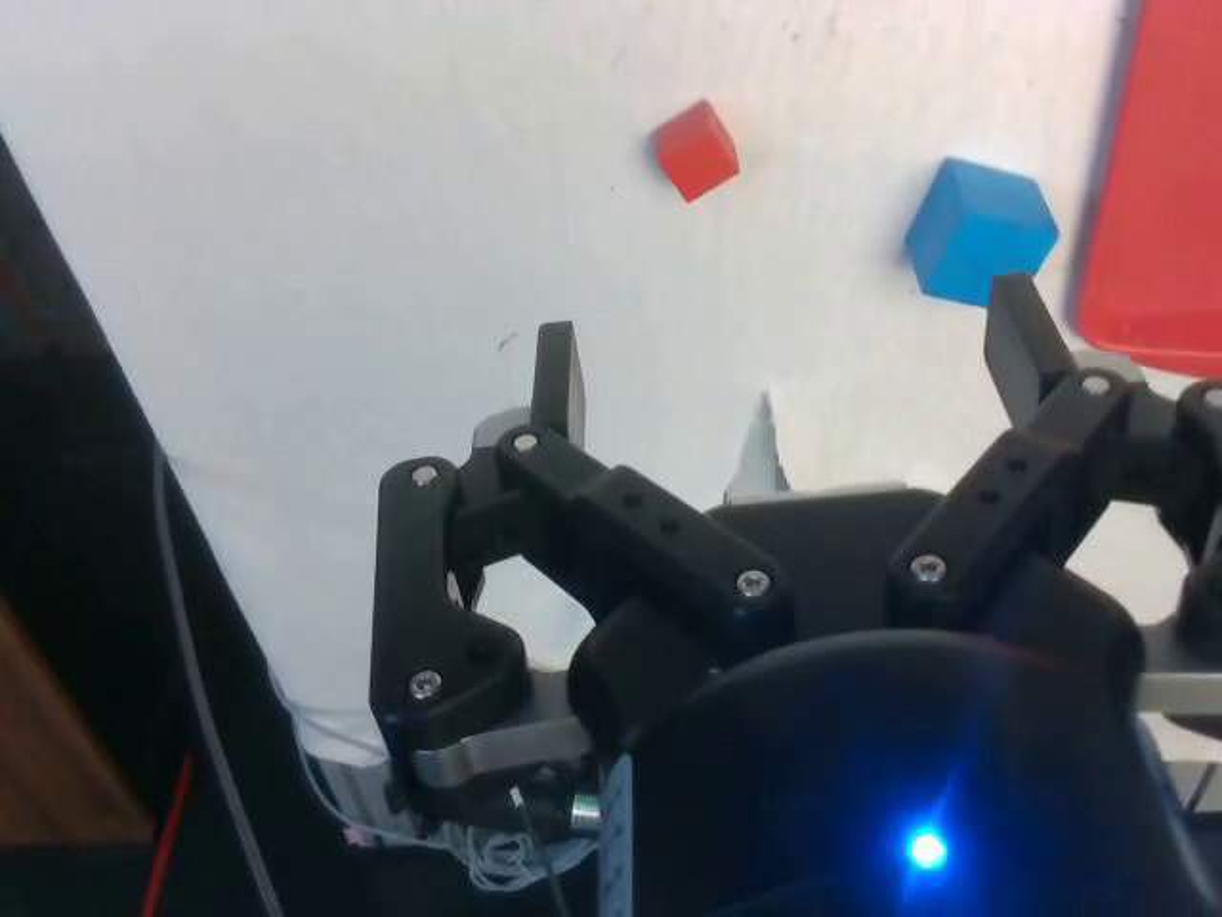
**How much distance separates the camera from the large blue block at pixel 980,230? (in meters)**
0.545 m.

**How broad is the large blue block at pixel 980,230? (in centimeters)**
7.3 cm.

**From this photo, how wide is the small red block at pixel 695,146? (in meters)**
0.036 m.

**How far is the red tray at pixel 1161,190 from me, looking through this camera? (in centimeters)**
58.5 cm.

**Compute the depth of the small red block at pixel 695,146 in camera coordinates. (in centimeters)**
54.1 cm.

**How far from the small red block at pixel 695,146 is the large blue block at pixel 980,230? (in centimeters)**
13.8 cm.

